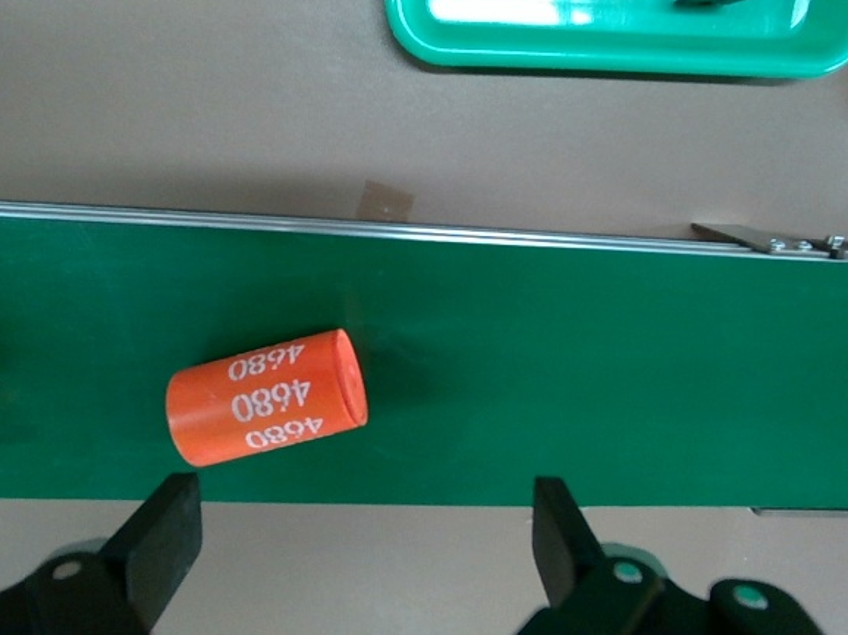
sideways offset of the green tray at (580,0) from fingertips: right: 10.2 centimetres
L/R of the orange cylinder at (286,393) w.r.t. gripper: left
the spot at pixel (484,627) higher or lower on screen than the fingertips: lower
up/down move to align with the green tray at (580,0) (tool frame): up: 19.4 centimetres
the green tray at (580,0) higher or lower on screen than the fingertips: higher
